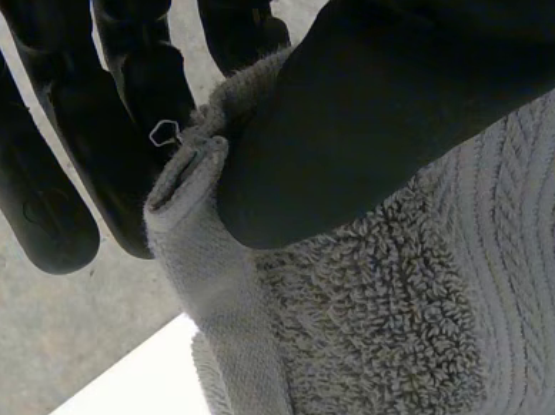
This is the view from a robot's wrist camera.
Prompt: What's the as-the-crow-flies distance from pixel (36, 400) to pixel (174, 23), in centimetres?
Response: 45.5 centimeters.

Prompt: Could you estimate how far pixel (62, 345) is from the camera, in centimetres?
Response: 58.8 centimeters.

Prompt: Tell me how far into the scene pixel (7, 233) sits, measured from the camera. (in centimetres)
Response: 57.2 centimeters.

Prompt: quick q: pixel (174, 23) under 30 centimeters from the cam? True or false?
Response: False.

